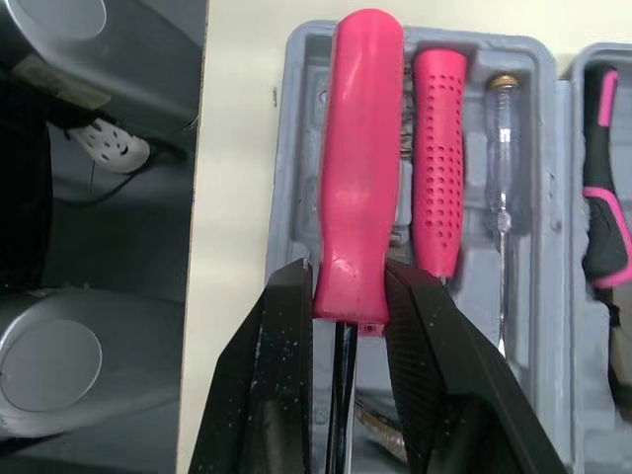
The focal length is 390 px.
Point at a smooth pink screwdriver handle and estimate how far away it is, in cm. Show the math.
Position in the image: (358, 183)
Edges: (321, 162), (398, 168)
Span in the image = sqrt((398 - 321)**2 + (168 - 162)**2) = 77 px
True span ~ 2.0 cm
Distance from the camera = focal length * true span / span in the image = 390 * 2.0 / 77 = 10.1 cm
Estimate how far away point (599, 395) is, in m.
0.165
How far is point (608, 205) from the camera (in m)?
0.167
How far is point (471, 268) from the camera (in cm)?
16.6
